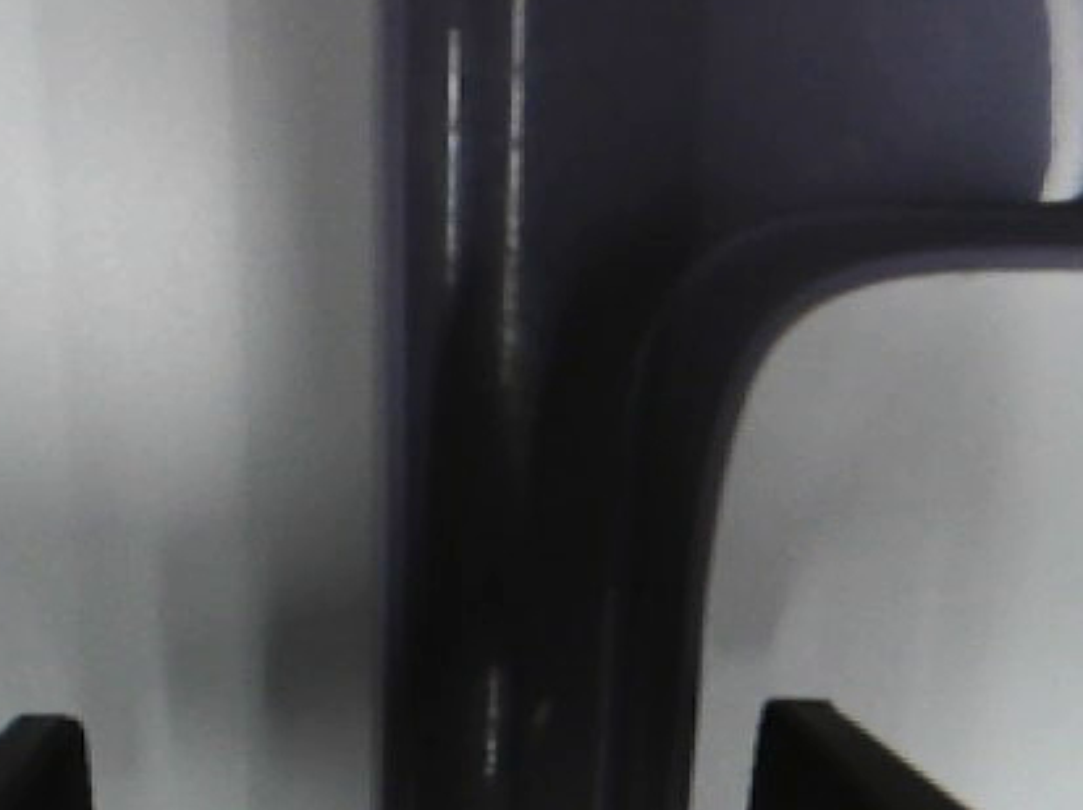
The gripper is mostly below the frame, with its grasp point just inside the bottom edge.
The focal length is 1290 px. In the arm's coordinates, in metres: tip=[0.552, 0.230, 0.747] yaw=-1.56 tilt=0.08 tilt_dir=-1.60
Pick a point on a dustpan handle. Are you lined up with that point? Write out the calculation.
Dustpan handle: at (499, 549)
Spot straight below the gripper: (399, 704)
Offset right in the picture: about 0.011 m
Offset up in the picture: about 0.017 m
Picture right, in the arm's axes = (cos(yaw), sin(yaw)) = (cos(-1.56), sin(-1.56)) = (0.011, -1.000)
Picture up, in the arm's axes = (-sin(yaw), cos(yaw)) = (1.000, 0.011)
Move = offset right * picture right + offset up * picture up = 0.011 * (0.011, -1.000) + 0.017 * (1.000, 0.011) = (0.017, -0.011) m
Target = tip + move = (0.552, 0.230) + (0.017, -0.011) = (0.569, 0.219) m
Distance to move = sqrt(0.017^2 + (-0.011)^2) = 0.02025 m
Lined up (within 0.02 m)? 0.02025 >= 0.02, so no
